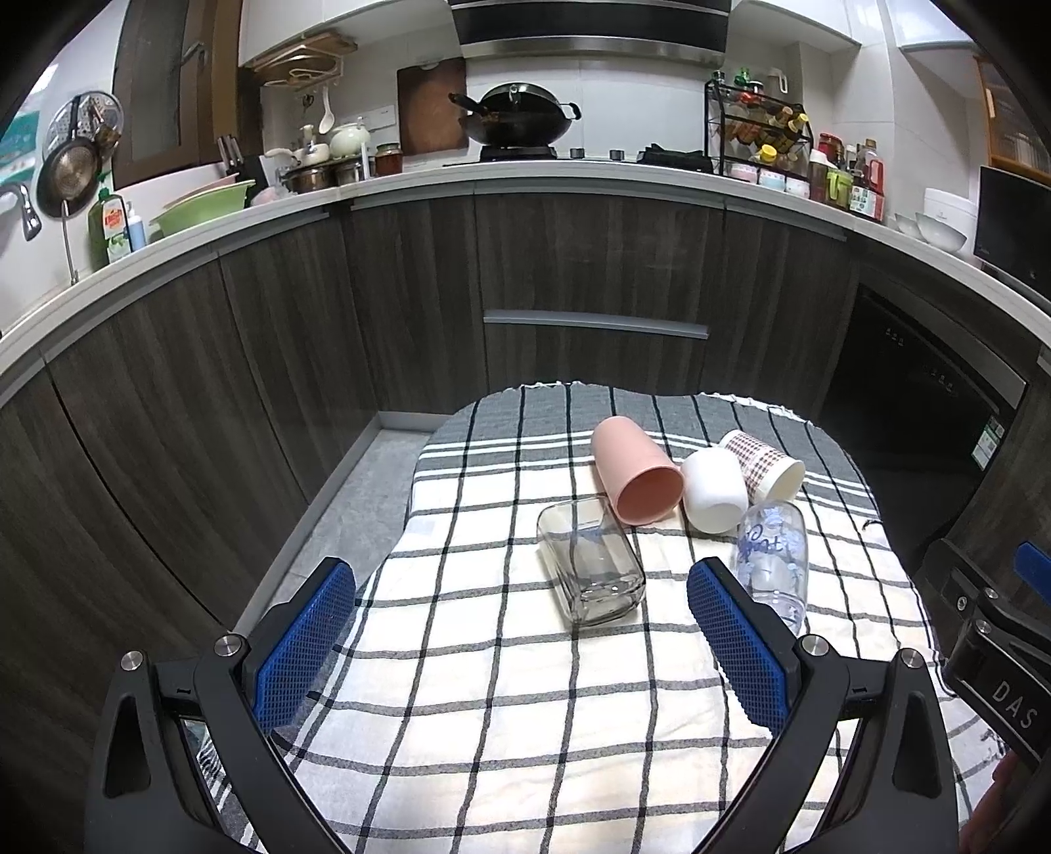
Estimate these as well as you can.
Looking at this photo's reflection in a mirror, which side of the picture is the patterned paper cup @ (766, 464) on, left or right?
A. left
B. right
A.
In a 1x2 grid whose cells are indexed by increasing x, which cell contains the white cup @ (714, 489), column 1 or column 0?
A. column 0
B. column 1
B.
